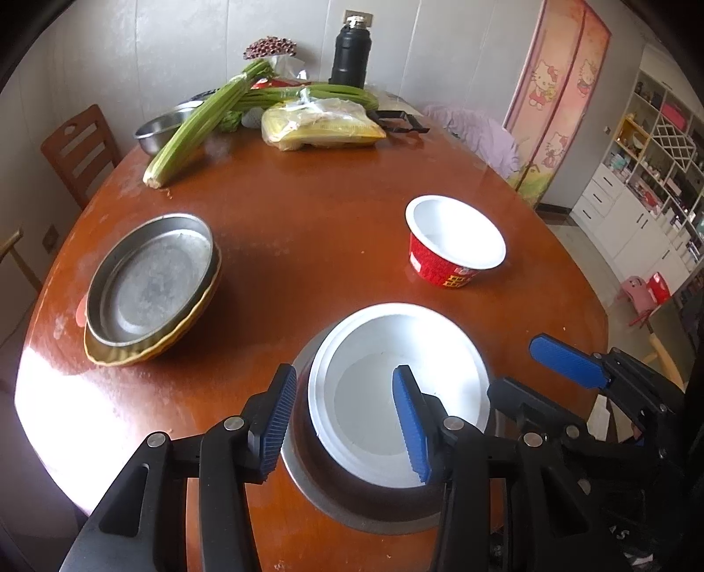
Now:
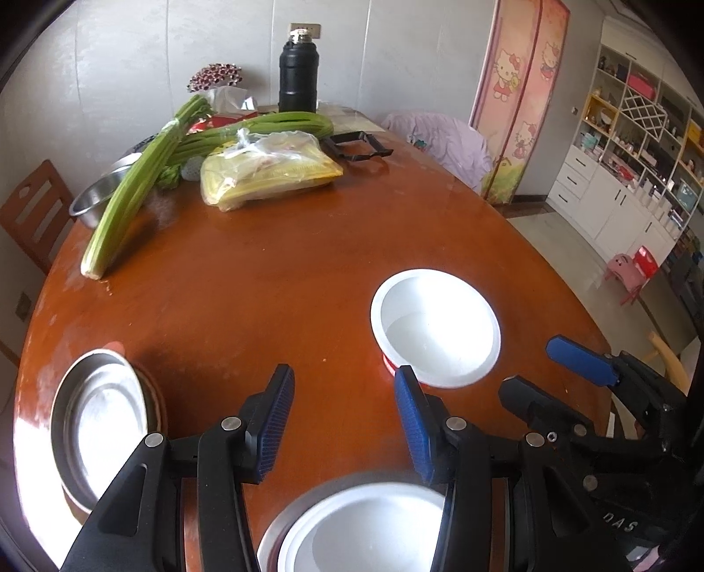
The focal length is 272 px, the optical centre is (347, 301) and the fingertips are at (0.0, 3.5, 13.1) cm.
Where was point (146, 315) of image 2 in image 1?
[206, 211]
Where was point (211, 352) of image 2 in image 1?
[266, 236]
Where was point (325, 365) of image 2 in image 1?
[364, 256]
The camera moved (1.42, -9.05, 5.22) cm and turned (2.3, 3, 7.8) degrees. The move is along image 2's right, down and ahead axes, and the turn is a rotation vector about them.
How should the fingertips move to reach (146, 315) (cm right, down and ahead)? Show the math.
Match in image 1: (206, 211)
Lens distortion: too large to triangulate
Depth ≈ 23.9 cm
Right of the camera ≈ -22.1 cm
Down from the camera ≈ 1.5 cm
Offset = (right, down, depth) - fingertips = (-22.1, 1.5, 23.9) - (0.0, 3.5, 13.1) = (-22.1, -2.0, 10.8) cm
If I closed now, would that point be between the fingertips? no
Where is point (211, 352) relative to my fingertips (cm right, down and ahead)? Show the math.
Match in image 1: (266, 236)
Lens distortion: too large to triangulate
Depth ≈ 22.4 cm
Right of the camera ≈ -12.4 cm
Down from the camera ≈ 4.7 cm
Offset = (right, down, depth) - fingertips = (-12.4, 4.7, 22.4) - (0.0, 3.5, 13.1) = (-12.4, 1.2, 9.3) cm
If I closed now, would that point be between the fingertips? no
